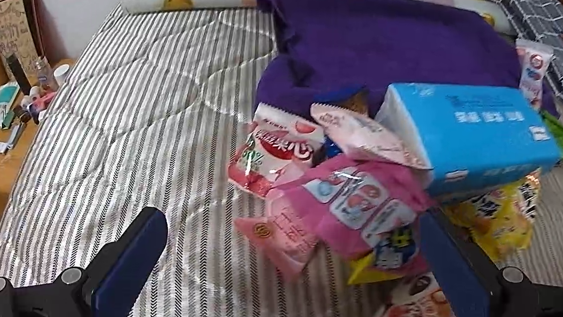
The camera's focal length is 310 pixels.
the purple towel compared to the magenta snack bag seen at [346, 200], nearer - The magenta snack bag
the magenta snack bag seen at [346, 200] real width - 0.061 meters
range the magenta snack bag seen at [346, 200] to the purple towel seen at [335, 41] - 0.242 meters
